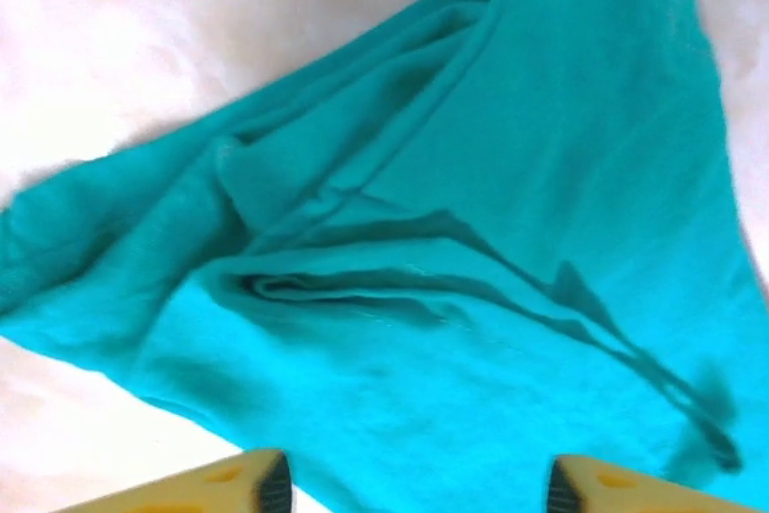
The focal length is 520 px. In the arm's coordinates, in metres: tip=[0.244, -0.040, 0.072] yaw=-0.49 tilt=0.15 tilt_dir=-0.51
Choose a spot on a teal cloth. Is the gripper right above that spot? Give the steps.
Teal cloth: pixel (443, 263)
Going straight down, the gripper lands at: (389, 326)
Offset right in the picture ≈ 0.014 m
Offset up in the picture ≈ 0.018 m
Picture right, in the arm's axes = (cos(yaw), sin(yaw)) = (cos(-0.49), sin(-0.49)) = (0.882, -0.471)
Picture up, in the arm's axes = (-sin(yaw), cos(yaw)) = (0.471, 0.882)
Move = offset right * picture right + offset up * picture up = 0.014 * (0.882, -0.471) + 0.018 * (0.471, 0.882) = (0.021, 0.009) m
New position = tip + move = (0.244, -0.040) + (0.021, 0.009) = (0.265, -0.031) m
Length of the move = sqrt(0.021^2 + 0.009^2) = 0.023 m
Lined up (within 0.02 m)? 0.023 >= 0.02, so no
